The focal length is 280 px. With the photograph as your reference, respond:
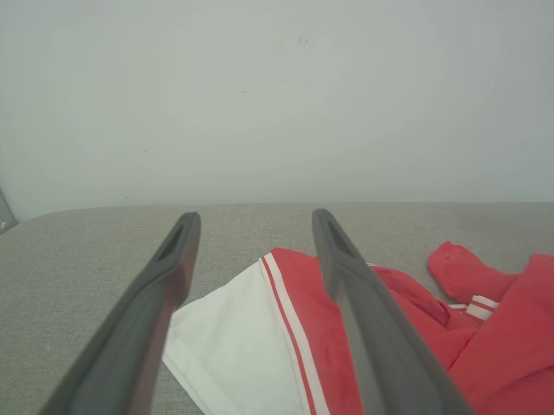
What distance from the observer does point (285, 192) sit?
2.109 feet

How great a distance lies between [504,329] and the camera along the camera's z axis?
7.75 inches

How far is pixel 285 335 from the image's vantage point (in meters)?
0.25

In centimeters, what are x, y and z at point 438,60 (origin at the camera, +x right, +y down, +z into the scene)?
(31.1, -28.4, 53.6)

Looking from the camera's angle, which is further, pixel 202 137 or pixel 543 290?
pixel 202 137

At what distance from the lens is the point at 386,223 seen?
1.401 ft

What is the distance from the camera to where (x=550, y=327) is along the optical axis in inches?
7.36

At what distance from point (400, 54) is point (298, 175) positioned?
1.003 feet

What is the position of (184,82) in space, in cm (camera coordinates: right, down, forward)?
(-17.3, -23.7, 51.9)

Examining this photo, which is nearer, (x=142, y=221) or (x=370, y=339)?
(x=370, y=339)

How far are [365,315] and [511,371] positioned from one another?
0.593ft

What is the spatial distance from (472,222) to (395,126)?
25.3 cm

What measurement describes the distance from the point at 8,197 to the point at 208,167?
46.6 centimetres

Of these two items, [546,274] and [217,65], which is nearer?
[546,274]

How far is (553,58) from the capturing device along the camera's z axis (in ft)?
1.81

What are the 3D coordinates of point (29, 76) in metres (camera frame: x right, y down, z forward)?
(-0.460, -0.243, 0.487)

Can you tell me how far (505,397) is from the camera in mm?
171

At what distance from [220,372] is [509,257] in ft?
1.23

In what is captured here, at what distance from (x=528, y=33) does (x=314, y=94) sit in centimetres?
43.6

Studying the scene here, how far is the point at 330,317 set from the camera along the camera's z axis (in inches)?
10.52

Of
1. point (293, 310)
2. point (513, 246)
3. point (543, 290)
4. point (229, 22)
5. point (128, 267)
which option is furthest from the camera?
point (229, 22)

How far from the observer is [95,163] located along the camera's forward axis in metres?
0.58

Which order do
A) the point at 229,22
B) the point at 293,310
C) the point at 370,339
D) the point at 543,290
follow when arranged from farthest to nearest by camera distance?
the point at 229,22 → the point at 293,310 → the point at 543,290 → the point at 370,339
